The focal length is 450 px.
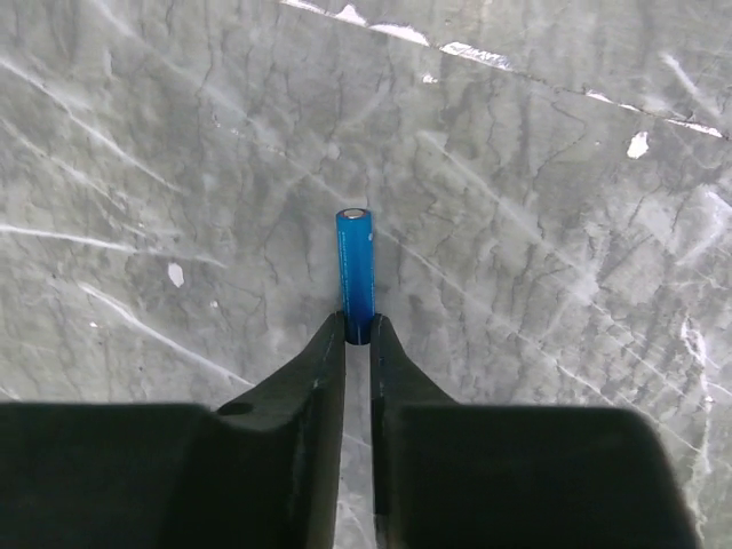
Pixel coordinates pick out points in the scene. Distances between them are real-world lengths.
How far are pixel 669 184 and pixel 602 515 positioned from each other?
0.420 ft

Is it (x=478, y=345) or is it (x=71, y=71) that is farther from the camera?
(x=478, y=345)

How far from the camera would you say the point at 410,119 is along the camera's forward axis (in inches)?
4.77

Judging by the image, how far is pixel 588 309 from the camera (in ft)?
0.48

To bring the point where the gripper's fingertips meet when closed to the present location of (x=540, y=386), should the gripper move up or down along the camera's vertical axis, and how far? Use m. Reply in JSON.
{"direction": "down", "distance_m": 0.023}

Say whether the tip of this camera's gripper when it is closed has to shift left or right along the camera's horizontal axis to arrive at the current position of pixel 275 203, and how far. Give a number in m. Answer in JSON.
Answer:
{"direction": "left", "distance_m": 0.024}

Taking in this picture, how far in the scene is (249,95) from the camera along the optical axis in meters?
0.12

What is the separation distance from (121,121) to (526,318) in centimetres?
13.5

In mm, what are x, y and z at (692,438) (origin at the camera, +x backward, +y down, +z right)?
(-174, 65, 125)

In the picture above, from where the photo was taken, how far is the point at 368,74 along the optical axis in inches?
4.57

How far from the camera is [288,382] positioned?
0.294 ft

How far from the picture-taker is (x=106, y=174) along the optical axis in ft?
0.42

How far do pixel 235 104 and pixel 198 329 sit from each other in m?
0.08

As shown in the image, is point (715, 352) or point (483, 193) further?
point (715, 352)

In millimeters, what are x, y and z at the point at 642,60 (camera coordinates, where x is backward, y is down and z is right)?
(-113, -54, 68)

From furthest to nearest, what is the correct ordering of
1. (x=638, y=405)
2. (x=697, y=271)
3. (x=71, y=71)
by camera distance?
(x=638, y=405)
(x=697, y=271)
(x=71, y=71)

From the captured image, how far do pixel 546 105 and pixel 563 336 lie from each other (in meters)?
0.08

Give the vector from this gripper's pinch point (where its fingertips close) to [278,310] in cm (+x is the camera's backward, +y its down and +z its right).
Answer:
(0.0, -0.6, -2.7)

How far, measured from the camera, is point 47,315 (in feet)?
0.50

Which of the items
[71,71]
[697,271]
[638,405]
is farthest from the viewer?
[638,405]

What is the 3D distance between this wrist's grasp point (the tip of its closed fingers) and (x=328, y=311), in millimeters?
11

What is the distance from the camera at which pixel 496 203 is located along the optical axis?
0.13m

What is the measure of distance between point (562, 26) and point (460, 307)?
3.28 inches

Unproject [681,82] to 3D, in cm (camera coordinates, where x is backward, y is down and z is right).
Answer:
(-11.6, -4.9, 8.0)

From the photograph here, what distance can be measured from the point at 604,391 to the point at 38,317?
0.20 meters

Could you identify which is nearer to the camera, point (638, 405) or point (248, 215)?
point (248, 215)

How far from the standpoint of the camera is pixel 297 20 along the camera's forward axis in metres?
0.11
